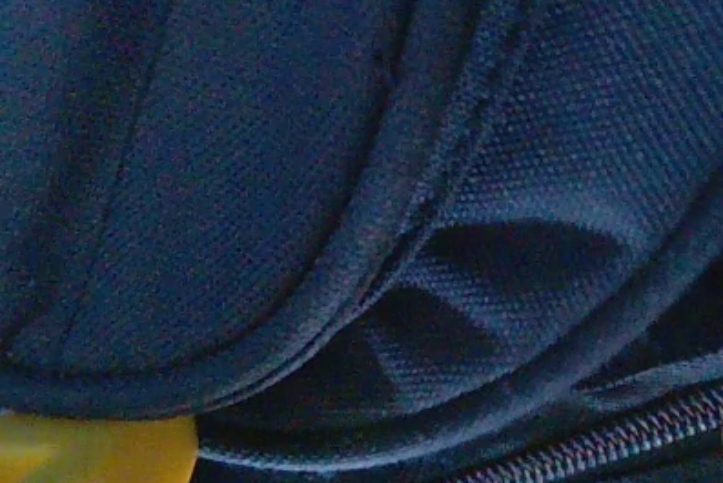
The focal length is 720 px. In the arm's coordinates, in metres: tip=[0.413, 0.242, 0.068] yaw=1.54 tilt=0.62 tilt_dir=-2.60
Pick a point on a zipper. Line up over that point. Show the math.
Zipper: pixel (641, 436)
Where the gripper would land: (459, 407)
Offset right in the image ≈ 0.022 m
Offset up in the image ≈ -0.003 m
Image right, in the arm's axes = (cos(yaw), sin(yaw)) = (cos(1.54), sin(1.54)) = (0.031, 1.000)
Image up, in the arm's axes = (-sin(yaw), cos(yaw)) = (-1.000, 0.031)
Move = offset right * image right + offset up * image up = 0.022 * (0.031, 1.000) + (-0.003) * (-1.000, 0.031) = (0.004, 0.022) m
Target = tip + move = (0.413, 0.242) + (0.004, 0.022) = (0.417, 0.264) m
Distance to move = sqrt(0.004^2 + 0.022^2) = 0.022 m
Lined up to begin with (within 0.02 m)? 0.022 >= 0.02, so no
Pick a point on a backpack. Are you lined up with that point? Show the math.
Backpack: pixel (392, 90)
Where the gripper would land: (459, 407)
Offset right in the image ≈ 0.000 m
Offset up in the image ≈ 0.040 m
Image right, in the arm's axes = (cos(yaw), sin(yaw)) = (cos(1.54), sin(1.54)) = (0.031, 1.000)
Image up, in the arm's axes = (-sin(yaw), cos(yaw)) = (-1.000, 0.031)
Move = offset right * image right + offset up * image up = 0.000 * (0.031, 1.000) + 0.040 * (-1.000, 0.031) = (-0.040, 0.001) m
Target = tip + move = (0.413, 0.242) + (-0.040, 0.001) = (0.373, 0.243) m
Distance to move = sqrt((-0.040)^2 + 0.001^2) = 0.040 m
Lined up (within 0.02 m)? 0.040 >= 0.02, so no
